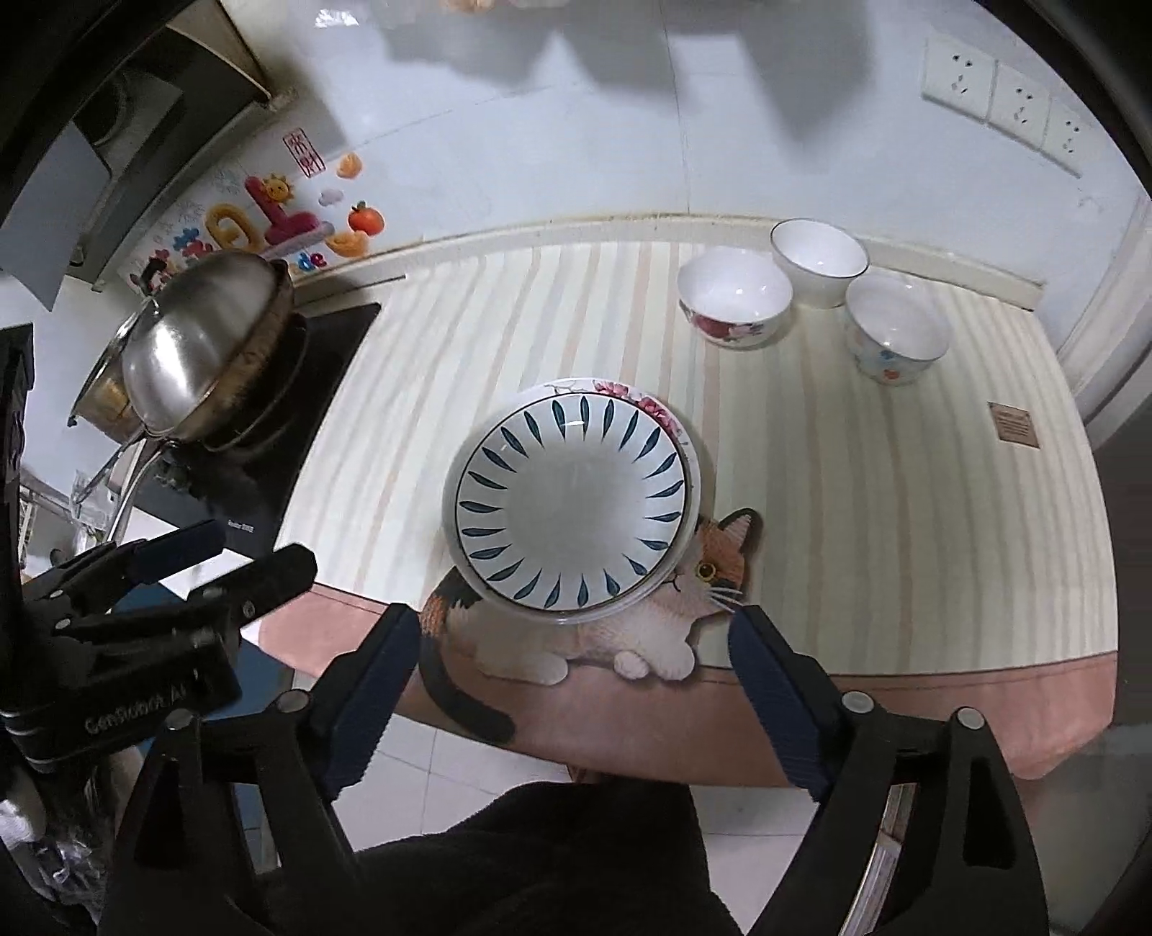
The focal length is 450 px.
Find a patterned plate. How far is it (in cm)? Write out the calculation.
Location: (574, 498)
Edge pixels: (473, 587), (675, 418)
Apparent size = sqrt((675 - 473)^2 + (587 - 418)^2) = 263 px
Actual size ≈ 20.2 cm
Distance from the camera = focal length * actual size / apparent size = 450 * 20.2 / 263 = 34.6 cm
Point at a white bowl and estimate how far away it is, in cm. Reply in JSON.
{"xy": [734, 294], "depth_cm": 43.2}
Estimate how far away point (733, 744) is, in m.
0.268
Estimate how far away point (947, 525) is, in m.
0.285
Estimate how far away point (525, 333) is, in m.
0.474
